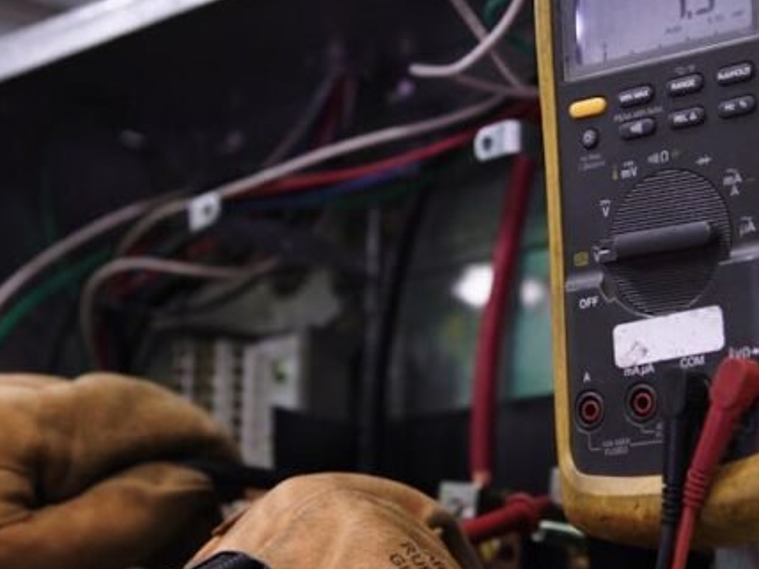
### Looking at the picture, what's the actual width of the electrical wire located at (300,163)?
The electrical wire located at (300,163): about 5 millimeters.

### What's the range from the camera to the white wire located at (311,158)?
That's 992 millimeters.

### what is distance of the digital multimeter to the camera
732 millimeters.

